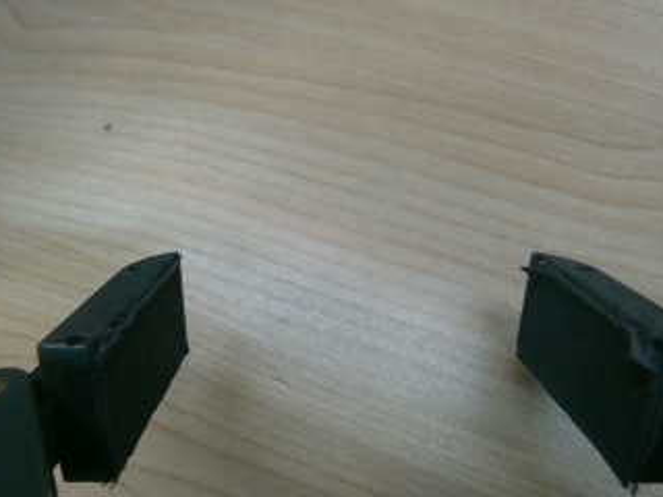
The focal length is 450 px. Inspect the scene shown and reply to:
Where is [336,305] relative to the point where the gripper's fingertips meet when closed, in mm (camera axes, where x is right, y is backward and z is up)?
(-3, -4, -8)

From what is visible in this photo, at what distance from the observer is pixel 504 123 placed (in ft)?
0.443

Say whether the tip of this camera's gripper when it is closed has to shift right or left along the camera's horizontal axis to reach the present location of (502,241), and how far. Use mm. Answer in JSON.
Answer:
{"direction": "right", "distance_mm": 41}

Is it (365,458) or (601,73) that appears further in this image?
(601,73)

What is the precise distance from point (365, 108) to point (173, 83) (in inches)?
2.64

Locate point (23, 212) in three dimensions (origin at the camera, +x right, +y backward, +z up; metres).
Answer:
(-0.096, -0.136, 0.011)

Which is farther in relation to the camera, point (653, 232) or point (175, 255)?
point (653, 232)

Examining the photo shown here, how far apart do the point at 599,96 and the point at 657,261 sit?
0.053 m

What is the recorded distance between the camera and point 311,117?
0.465 feet

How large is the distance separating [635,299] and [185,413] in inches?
3.80

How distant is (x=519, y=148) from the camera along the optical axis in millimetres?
131

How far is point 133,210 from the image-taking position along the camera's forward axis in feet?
0.436

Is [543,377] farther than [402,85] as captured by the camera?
No

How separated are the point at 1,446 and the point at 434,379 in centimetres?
8.6

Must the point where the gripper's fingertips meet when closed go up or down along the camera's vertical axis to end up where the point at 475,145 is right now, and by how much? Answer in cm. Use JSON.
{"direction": "up", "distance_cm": 3.6}

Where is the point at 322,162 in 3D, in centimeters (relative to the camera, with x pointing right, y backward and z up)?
(-0.3, -13.5, 2.6)

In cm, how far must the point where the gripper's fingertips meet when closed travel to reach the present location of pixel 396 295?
1.4

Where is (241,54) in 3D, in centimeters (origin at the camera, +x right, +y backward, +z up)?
(-3.1, -15.4, 6.7)

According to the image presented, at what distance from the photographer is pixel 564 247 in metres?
0.119

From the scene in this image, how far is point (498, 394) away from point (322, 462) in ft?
0.143

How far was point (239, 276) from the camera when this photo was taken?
12.2cm

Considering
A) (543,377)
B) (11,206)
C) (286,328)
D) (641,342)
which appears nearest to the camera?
(641,342)

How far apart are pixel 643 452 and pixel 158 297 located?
0.078 metres

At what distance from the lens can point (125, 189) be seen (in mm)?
136

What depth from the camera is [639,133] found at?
0.130 meters

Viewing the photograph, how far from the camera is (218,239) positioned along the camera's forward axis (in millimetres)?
127

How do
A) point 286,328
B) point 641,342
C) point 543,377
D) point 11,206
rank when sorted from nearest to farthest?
point 641,342, point 543,377, point 286,328, point 11,206
